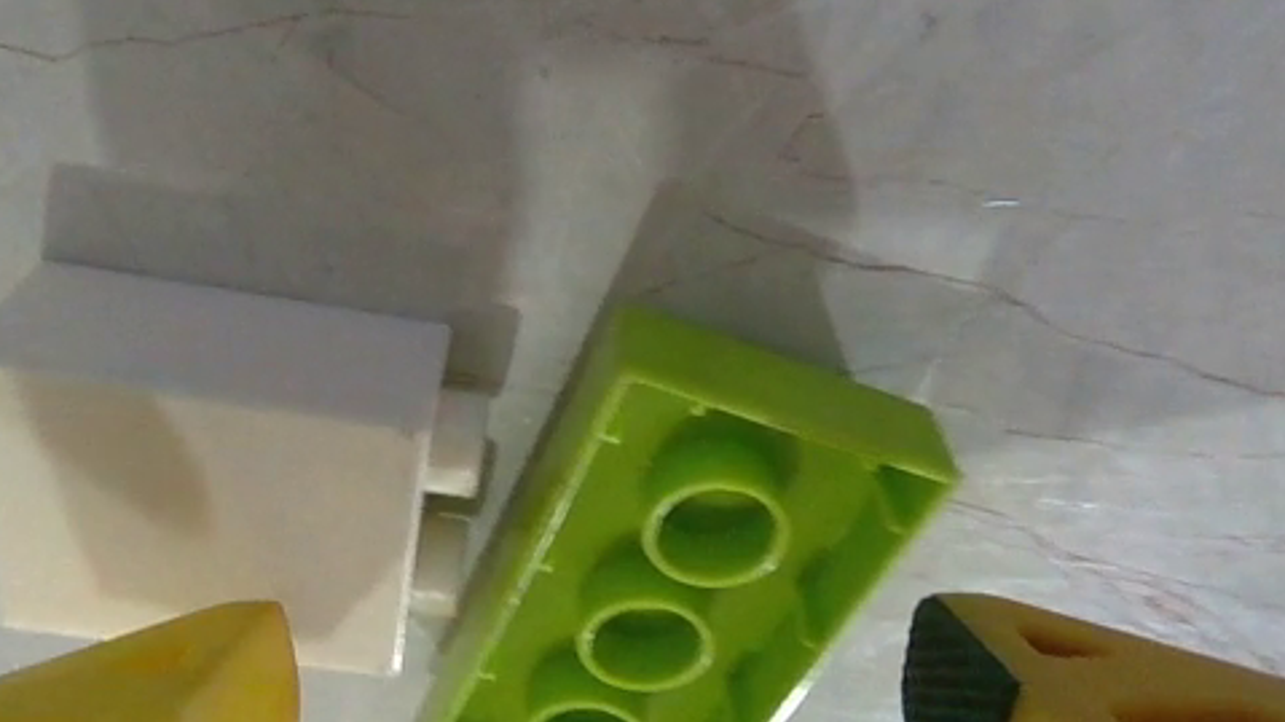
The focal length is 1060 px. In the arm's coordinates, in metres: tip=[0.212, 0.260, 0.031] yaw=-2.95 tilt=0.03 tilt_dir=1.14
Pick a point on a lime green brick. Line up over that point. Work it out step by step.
Lime green brick: pixel (720, 495)
Spot straight below the gripper: (603, 590)
Error right in the image ≈ 0.012 m
Error up in the image ≈ 0.009 m
Image right, in the arm's axes = (cos(yaw), sin(yaw)) = (cos(-2.95), sin(-2.95)) = (-0.982, -0.190)
Image up, in the arm's axes = (-sin(yaw), cos(yaw)) = (0.190, -0.982)
Move = error right × image right + error up × image up = 0.012 × (-0.982, -0.190) + 0.009 × (0.190, -0.982) = (-0.010, -0.011) m
New position = tip + move = (0.212, 0.260) + (-0.010, -0.011) = (0.202, 0.249) m
Distance to move = √((-0.010)² + (-0.011)²) = 0.015 m
Lined up already (within 0.02 m)? 0.015 < 0.02, so yes
